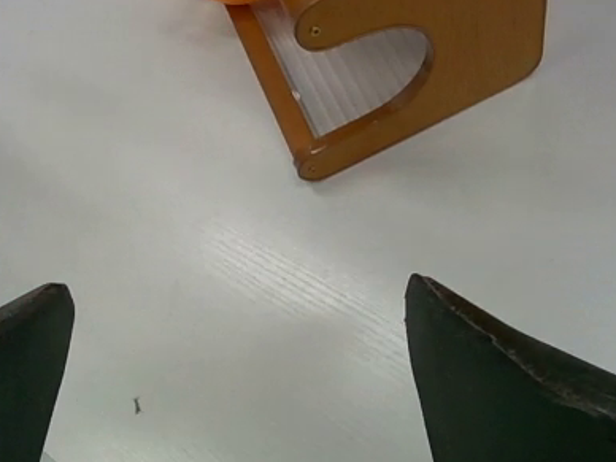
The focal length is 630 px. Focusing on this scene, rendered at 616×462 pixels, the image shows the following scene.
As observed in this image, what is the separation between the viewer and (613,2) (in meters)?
0.465

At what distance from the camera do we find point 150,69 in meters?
0.570

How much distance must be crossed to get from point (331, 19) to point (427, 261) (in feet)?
0.593

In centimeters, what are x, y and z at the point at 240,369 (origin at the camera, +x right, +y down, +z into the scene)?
(-4.8, 9.7, 44.5)

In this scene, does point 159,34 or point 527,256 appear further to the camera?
point 159,34

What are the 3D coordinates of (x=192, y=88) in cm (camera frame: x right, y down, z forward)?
(-10.2, -12.7, 54.8)

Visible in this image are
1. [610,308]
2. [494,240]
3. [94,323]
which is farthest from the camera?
[94,323]

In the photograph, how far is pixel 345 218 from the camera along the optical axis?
1.520ft

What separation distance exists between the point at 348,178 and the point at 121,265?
0.196 meters

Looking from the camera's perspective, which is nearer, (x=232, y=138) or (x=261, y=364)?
(x=261, y=364)

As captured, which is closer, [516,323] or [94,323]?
[516,323]

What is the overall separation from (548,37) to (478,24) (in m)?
0.112

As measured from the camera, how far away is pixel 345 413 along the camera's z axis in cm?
41.4

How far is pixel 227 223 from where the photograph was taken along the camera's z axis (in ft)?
1.606

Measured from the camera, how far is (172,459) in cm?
43.5

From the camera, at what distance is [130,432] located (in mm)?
450

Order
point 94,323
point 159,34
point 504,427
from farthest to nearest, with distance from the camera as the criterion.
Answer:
point 159,34, point 94,323, point 504,427

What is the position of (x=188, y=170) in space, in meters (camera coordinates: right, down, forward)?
(-0.100, -0.050, 0.518)

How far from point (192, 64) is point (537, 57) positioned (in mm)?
288

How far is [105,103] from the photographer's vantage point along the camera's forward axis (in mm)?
572

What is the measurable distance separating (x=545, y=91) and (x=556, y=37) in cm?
4.6

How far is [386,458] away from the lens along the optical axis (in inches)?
15.68

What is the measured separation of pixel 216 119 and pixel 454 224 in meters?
0.218
